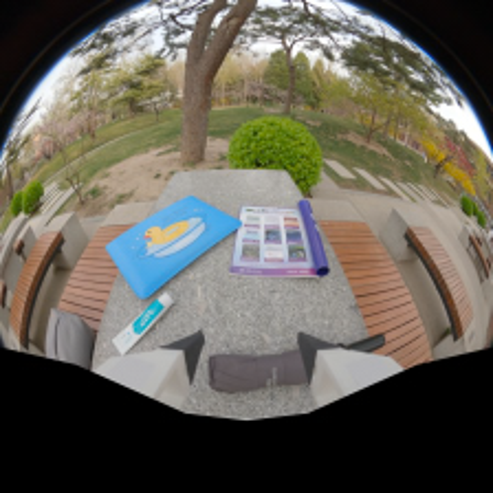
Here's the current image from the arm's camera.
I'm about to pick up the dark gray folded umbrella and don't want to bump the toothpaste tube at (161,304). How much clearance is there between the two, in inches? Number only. 5.5
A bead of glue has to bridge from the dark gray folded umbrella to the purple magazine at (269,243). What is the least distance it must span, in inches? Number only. 7.5
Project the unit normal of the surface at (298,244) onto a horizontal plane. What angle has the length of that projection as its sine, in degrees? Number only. 3
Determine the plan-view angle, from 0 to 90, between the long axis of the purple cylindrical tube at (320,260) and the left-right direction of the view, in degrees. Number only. 86
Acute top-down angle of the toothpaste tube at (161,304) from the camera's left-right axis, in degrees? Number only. 48
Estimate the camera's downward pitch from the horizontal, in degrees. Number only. 43
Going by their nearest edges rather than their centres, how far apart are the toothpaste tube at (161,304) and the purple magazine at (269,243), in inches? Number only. 5.9
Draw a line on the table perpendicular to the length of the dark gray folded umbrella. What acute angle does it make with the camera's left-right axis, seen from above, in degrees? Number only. 84
